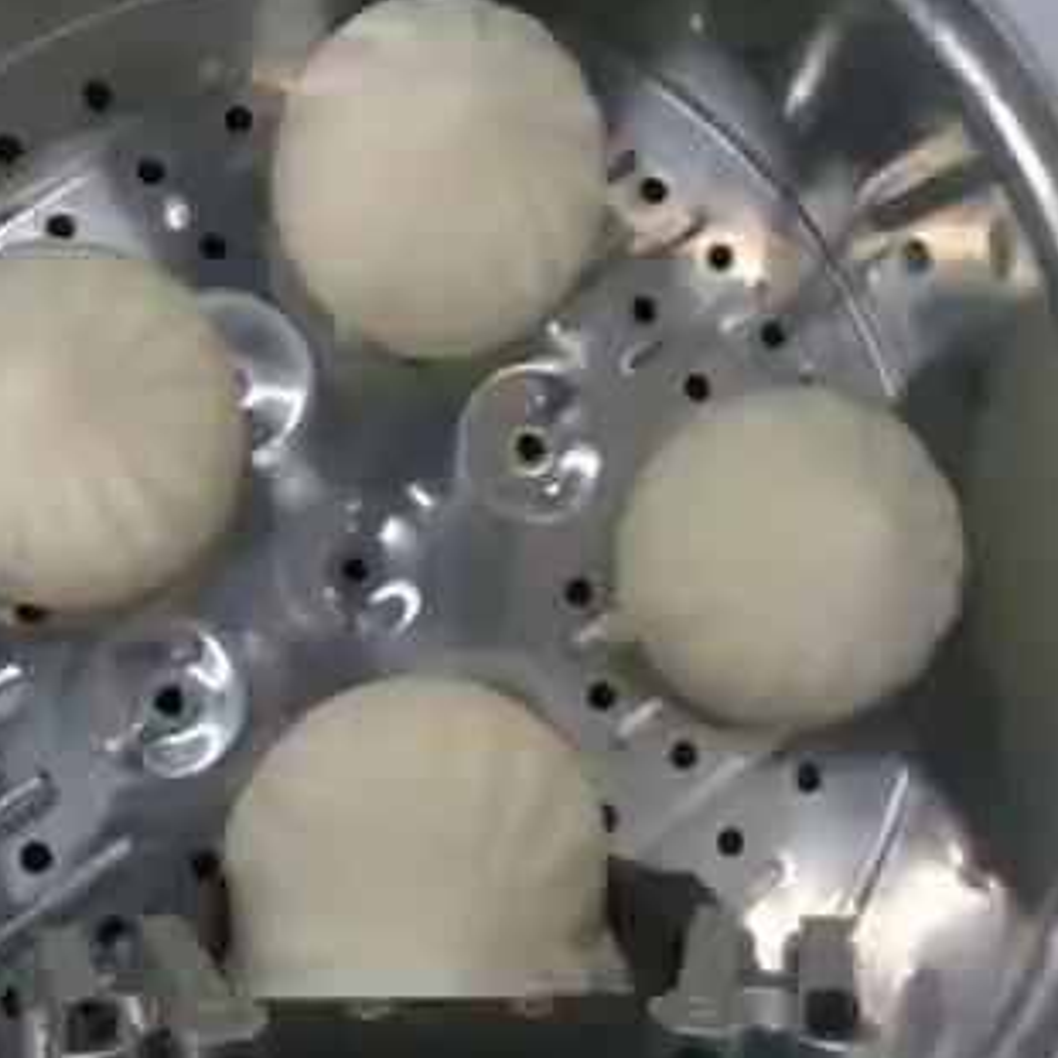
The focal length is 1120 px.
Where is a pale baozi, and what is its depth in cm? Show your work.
Location: (63, 428)
Opposite edges: (63, 254), (63, 609)
Size in pixels = 609 - 254 = 355 px
Real size: about 6.9 cm
Depth = focal length * real size / size in pixels = 1120 * 6.9 / 355 = 21.8 cm
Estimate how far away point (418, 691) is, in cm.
21.0
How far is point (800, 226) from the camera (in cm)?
25.9
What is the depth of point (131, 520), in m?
0.215
